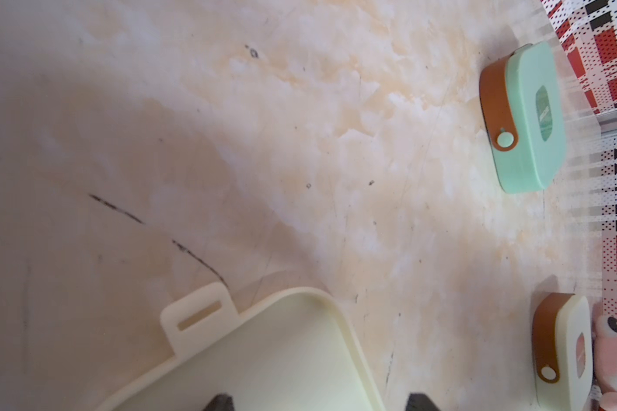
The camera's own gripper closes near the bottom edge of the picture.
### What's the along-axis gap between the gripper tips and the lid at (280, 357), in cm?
2.1 centimetres

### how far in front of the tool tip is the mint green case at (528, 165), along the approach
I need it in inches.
6.7 inches

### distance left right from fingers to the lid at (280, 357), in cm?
1.5 centimetres to the left

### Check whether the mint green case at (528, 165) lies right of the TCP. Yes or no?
Yes

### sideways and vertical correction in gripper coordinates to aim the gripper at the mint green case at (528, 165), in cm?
16.6 centimetres to the right and 3.5 centimetres up

